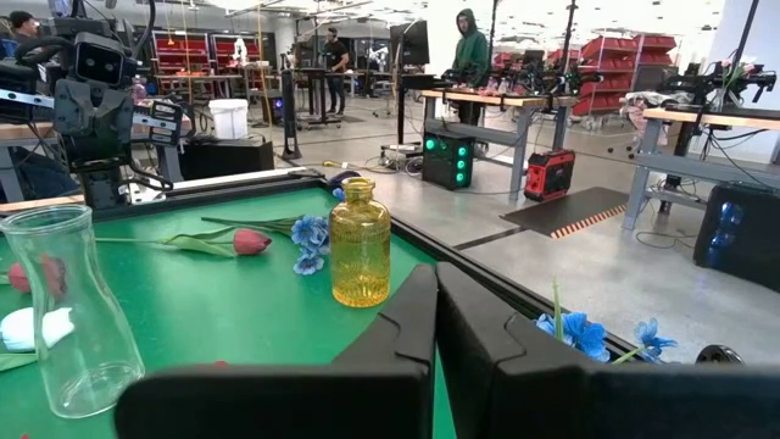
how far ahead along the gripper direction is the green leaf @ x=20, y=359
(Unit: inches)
6.6 in
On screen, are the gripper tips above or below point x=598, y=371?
above
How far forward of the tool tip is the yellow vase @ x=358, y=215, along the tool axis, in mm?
274 mm
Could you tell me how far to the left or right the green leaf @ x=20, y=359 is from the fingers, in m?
left: 0.317 m
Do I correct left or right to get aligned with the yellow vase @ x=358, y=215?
left
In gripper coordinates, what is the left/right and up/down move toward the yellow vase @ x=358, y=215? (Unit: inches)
left: 1.6 in, down: 3.2 in
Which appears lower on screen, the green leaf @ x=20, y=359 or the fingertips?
the green leaf @ x=20, y=359
